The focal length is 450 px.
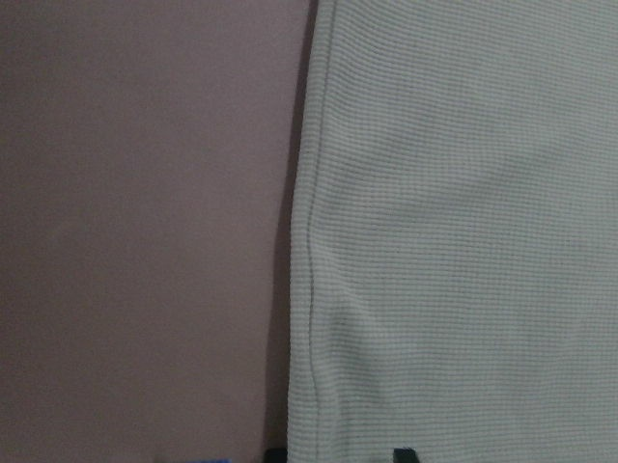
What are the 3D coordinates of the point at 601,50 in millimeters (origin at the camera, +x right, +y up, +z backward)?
(125, 79, -191)

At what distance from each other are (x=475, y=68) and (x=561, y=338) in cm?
11.3

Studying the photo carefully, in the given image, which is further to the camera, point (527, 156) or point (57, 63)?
point (527, 156)

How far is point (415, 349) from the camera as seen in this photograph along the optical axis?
16.3 centimetres

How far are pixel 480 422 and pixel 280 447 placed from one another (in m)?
0.076

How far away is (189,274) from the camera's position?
144 mm

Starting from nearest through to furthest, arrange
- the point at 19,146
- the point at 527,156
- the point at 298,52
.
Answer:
the point at 19,146 < the point at 298,52 < the point at 527,156

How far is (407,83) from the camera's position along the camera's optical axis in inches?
6.53

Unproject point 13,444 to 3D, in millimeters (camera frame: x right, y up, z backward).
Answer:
(-86, -61, -129)

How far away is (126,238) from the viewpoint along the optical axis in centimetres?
13.9

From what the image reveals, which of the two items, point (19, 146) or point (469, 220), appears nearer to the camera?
point (19, 146)

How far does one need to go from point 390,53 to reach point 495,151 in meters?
0.056

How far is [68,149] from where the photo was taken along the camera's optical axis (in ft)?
0.444

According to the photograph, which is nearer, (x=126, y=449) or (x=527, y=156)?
(x=126, y=449)

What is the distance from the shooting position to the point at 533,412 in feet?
0.577

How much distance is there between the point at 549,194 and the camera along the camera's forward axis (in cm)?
18.2

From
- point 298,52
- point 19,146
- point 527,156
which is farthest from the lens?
point 527,156

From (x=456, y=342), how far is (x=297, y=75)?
0.113 m

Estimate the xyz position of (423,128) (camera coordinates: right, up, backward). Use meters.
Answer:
(0.042, 0.039, -0.167)

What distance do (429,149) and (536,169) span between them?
0.048 m

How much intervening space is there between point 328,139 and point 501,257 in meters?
0.082

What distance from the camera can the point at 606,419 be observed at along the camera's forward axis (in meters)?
0.185

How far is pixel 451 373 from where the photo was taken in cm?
16.7
